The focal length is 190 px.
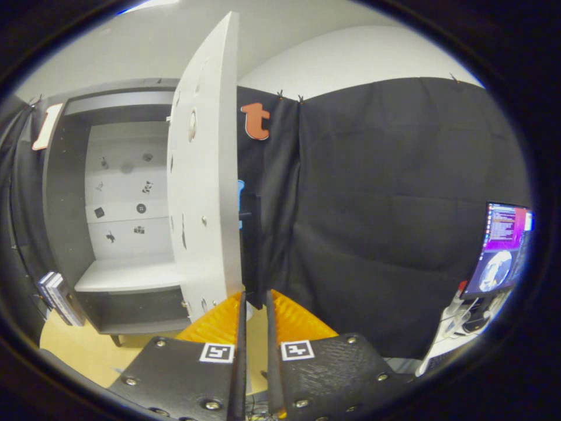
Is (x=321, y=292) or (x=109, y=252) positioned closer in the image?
(x=109, y=252)

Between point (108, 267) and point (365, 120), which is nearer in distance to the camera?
point (108, 267)

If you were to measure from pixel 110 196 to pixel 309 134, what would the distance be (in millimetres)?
1163

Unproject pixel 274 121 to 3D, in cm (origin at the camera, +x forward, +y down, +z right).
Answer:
(113.9, -67.3, -2.3)

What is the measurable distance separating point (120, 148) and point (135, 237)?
1.369ft

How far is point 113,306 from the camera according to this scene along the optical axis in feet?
1.433

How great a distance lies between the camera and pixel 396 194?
0.787 meters

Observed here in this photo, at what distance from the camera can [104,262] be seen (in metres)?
0.454

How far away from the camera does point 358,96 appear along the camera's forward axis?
839 millimetres

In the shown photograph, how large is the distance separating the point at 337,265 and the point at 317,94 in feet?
4.291

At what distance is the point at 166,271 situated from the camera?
0.473m

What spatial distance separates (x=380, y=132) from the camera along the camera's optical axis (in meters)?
0.801

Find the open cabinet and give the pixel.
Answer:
(65, 234)

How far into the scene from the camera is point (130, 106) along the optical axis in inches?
12.02

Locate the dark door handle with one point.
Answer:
(253, 251)

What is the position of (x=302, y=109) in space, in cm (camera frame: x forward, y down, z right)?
(117.6, -81.3, 17.7)

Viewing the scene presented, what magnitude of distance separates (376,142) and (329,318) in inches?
48.73

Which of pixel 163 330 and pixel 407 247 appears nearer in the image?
pixel 163 330

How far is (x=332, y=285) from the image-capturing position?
106.5 centimetres

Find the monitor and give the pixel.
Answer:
(502, 245)
